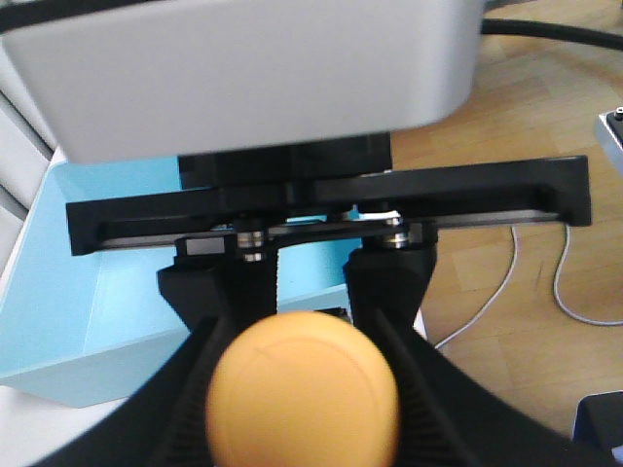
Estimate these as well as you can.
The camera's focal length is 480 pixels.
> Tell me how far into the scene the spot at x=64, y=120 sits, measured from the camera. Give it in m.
0.074
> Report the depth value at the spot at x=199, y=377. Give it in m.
0.090
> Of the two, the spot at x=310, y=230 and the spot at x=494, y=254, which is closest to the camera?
spot at x=310, y=230
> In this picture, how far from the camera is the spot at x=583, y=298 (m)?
1.110
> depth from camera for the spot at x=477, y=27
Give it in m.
0.068
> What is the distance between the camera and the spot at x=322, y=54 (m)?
0.062
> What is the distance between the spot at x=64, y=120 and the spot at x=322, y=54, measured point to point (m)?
0.041
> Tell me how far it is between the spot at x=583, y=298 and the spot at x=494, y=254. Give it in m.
0.216
